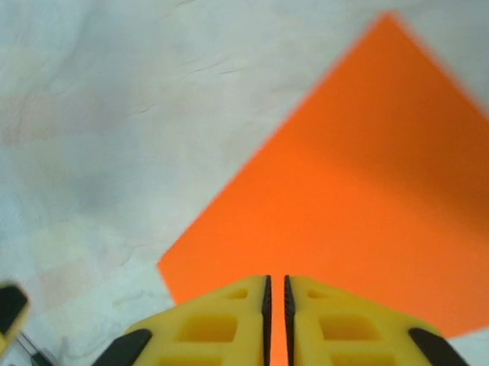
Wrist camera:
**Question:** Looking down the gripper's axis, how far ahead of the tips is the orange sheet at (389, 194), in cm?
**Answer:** About 3.4 cm, forward only.

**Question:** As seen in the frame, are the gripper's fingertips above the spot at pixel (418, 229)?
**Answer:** No.

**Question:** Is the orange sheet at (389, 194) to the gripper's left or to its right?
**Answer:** I'd say right.

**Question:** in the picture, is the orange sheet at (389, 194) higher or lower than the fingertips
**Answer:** The orange sheet at (389, 194) is higher in the picture.

